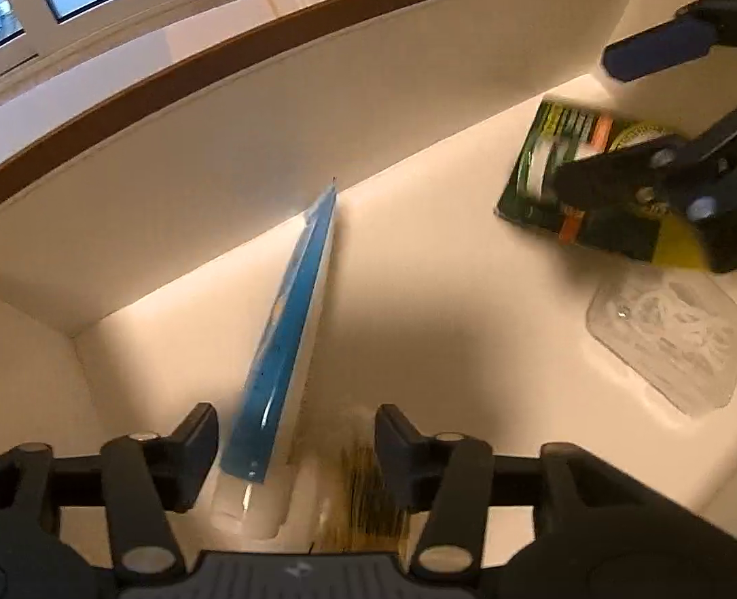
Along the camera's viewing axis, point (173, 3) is 119.6 centimetres out.
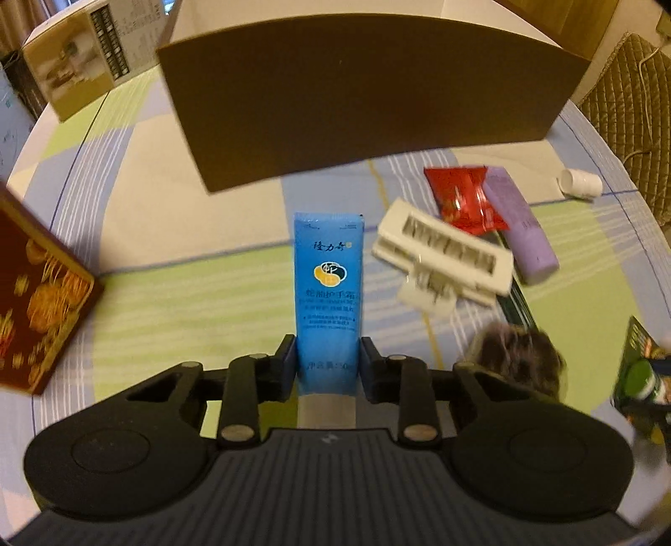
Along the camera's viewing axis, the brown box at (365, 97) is 17.2 centimetres out.
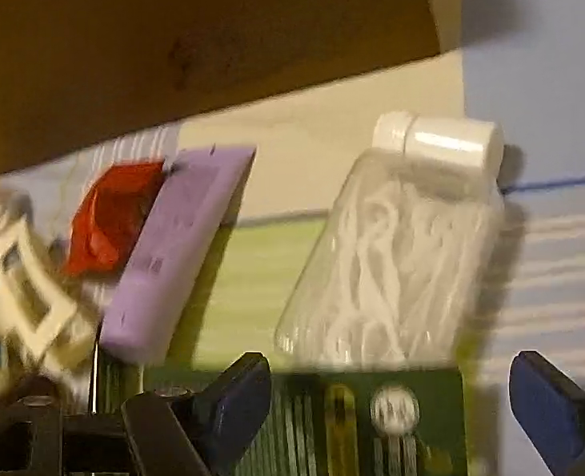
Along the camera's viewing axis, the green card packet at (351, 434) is 17.0 centimetres out.
